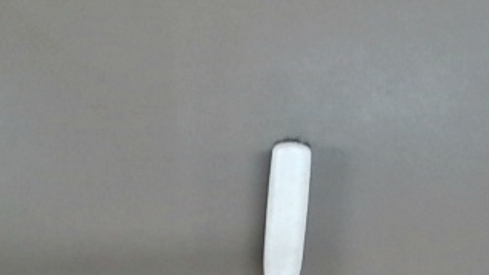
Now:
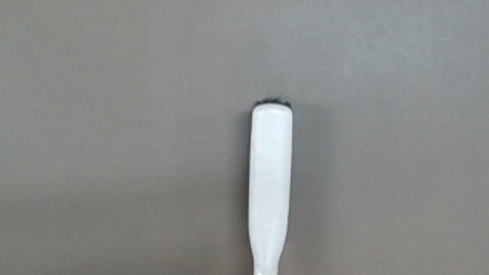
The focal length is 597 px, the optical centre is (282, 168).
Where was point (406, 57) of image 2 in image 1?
[423, 104]
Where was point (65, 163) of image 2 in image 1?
[89, 193]
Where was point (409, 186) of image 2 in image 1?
[424, 230]
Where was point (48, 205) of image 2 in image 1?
[70, 233]
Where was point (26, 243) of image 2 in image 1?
[46, 270]
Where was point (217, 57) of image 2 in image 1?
[241, 97]
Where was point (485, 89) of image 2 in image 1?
out of view
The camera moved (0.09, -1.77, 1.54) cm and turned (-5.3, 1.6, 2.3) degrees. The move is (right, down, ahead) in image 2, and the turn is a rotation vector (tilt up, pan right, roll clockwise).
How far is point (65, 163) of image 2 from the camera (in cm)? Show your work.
In image 1: (89, 193)
Lens distortion: small
Without the rotation = (89, 193) rotated by (5.3, -1.6, -2.3) degrees = (71, 146)
Disparity in y = 146 - 163 = -17 px
Pixels from centre = 146 - 168 = -22 px
Depth = (focal length · move down - pixels from centre · move ahead) / disparity = (597 · (-1.77) - (-22) · 1.54) / (-17) = (-1056.69 - (-33.88)) / (-17) = -1022.81 / (-17) = 60.2 cm
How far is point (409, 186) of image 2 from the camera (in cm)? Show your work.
In image 1: (424, 230)
Lens distortion: small
Without the rotation = (424, 230) rotated by (5.3, -1.6, -2.3) degrees = (407, 169)
Disparity in y = 169 - 186 = -17 px
Pixels from centre = 169 - 168 = 1 px
Depth = (focal length · move down - pixels from centre · move ahead) / disparity = (597 · (-1.77) - 1 · 1.54) / (-17) = (-1056.69 - 1.54) / (-17) = -1058.23 / (-17) = 62.2 cm
